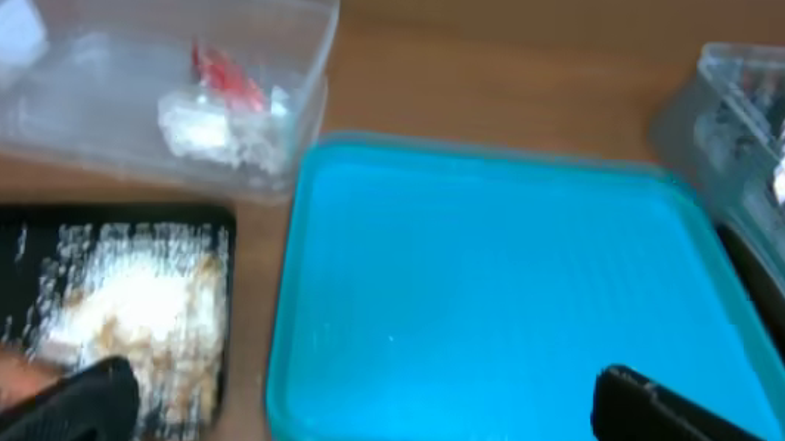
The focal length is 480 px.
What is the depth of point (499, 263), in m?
0.43
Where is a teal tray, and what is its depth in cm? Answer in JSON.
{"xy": [495, 270], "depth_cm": 42.8}
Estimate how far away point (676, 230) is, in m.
0.49
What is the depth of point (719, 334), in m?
0.42
